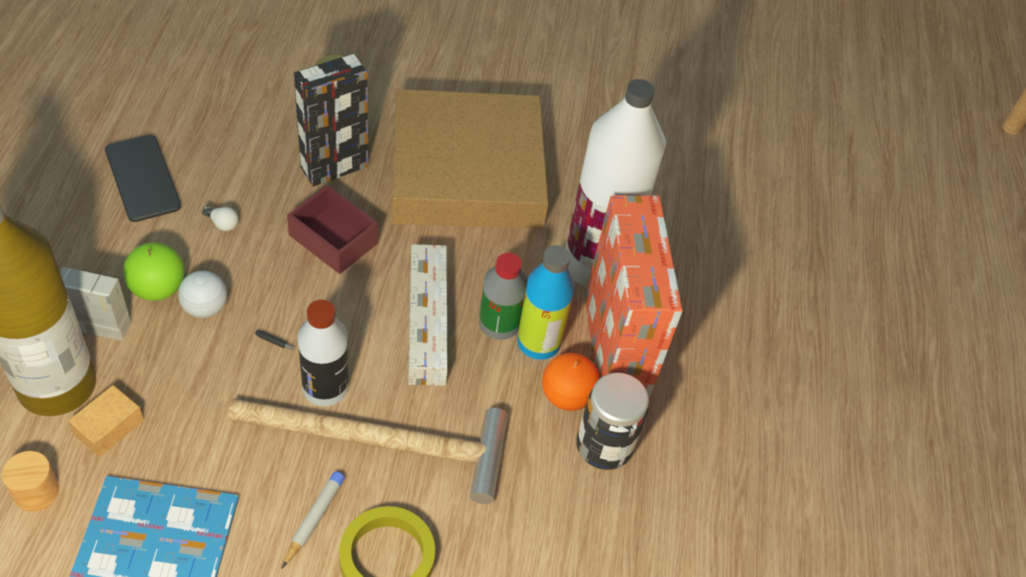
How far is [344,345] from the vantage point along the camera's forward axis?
1.257 metres

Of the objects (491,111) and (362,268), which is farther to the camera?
(491,111)

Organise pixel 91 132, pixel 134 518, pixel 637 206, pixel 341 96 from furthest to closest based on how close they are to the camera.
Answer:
pixel 91 132
pixel 341 96
pixel 637 206
pixel 134 518

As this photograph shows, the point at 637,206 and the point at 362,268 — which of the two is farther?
the point at 362,268

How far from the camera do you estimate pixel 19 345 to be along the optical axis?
116.9 cm

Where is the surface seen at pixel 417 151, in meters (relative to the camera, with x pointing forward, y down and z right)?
(1.513, -0.183, -0.127)

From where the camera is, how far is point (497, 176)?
1500mm

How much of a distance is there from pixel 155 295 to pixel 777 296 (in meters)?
0.784

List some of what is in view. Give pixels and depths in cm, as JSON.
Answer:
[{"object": "box", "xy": [632, 291], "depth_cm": 122.2}]

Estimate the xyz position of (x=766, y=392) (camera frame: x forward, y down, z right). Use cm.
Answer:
(140.0, 12.8, 31.2)

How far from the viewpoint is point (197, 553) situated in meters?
1.194

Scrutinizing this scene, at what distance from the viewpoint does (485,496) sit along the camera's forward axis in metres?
1.257

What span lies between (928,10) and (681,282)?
2.511 feet

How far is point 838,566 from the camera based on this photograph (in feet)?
4.164

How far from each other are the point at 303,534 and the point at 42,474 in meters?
0.278

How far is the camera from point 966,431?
139.4 cm

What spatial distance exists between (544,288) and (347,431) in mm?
276

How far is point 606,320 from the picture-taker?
132.4 cm
